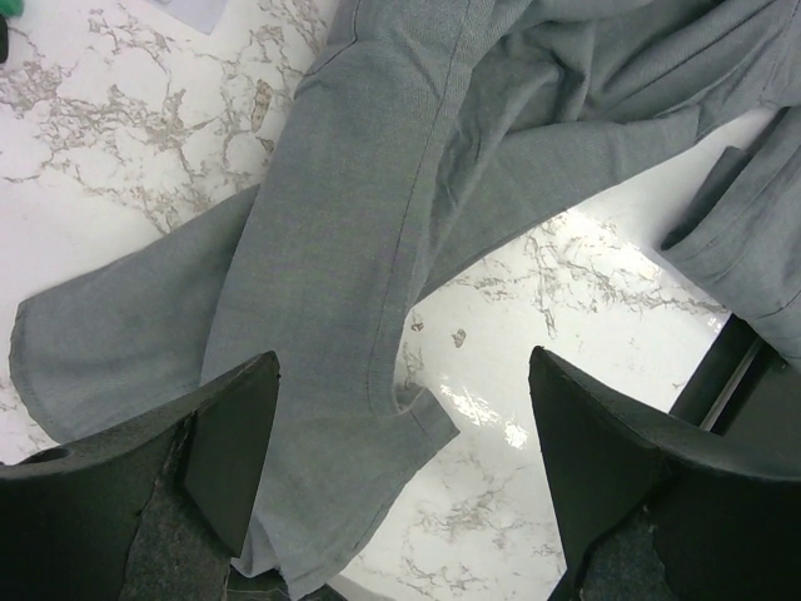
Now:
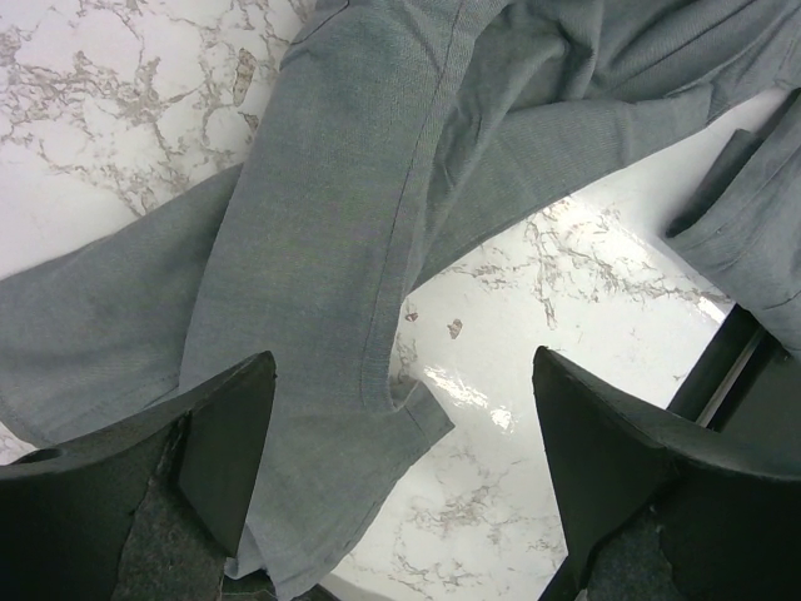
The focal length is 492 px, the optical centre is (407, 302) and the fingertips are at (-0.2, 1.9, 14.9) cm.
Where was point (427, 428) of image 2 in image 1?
[433, 433]
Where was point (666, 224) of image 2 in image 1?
[661, 237]
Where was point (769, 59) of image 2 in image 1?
[752, 81]
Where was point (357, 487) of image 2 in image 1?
[366, 490]
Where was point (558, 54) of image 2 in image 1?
[553, 79]
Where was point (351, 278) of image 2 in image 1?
[359, 289]
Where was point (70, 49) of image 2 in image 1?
[105, 83]
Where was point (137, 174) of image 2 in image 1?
[162, 195]
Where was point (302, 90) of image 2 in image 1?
[314, 117]
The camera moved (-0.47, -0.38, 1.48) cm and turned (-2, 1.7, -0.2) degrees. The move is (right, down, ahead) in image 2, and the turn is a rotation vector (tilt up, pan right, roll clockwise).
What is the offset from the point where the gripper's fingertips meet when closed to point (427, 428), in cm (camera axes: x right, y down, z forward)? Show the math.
Match in image 1: (433, 433)
Lens distortion: small
With the camera's turn undone = (433, 433) rotated by (2, -1.7, 0.2) degrees = (418, 415)
Parallax in y = 415 - 428 = -13 px
Pixels from centre = 415 - 302 = 113 px
Depth = (focal length · move down - pixels from centre · move ahead) / parallax = (492 · (-0.38) - 113 · 1.48) / (-13) = (-186.96 - 167.24) / (-13) = -354.2 / (-13) = 27.2 cm
Right of the camera = (x - centre x) · depth / focal length = (427 - 407) · 27.2 / 492 = 1.1 cm
Down from the camera = (y - centre y) · depth / focal length = (428 - 302) · 27.2 / 492 = 7.0 cm
Offset = (right, down, depth) - fingertips = (1.1, 7.0, 27.2) - (-0.2, 1.9, 14.9) = (1.3, 5.1, 12.3) cm
Between the fingers? no
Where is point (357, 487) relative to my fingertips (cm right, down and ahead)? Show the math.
Match in image 1: (366, 490)
Lens distortion: small
With the camera's turn undone = (366, 490) rotated by (2, -1.7, 0.2) degrees = (351, 471)
Parallax in y = 471 - 487 = -16 px
Pixels from centre = 471 - 302 = 169 px
Depth = (focal length · move down - pixels from centre · move ahead) / parallax = (492 · (-0.38) - 169 · 1.48) / (-16) = (-186.96 - 250.12) / (-16) = -437.08 / (-16) = 27.3 cm
Right of the camera = (x - centre x) · depth / focal length = (357 - 407) · 27.3 / 492 = -2.8 cm
Down from the camera = (y - centre y) · depth / focal length = (487 - 302) · 27.3 / 492 = 10.3 cm
Offset = (right, down, depth) - fingertips = (-2.8, 10.3, 27.3) - (-0.2, 1.9, 14.9) = (-2.6, 8.4, 12.4) cm
Between the fingers? no
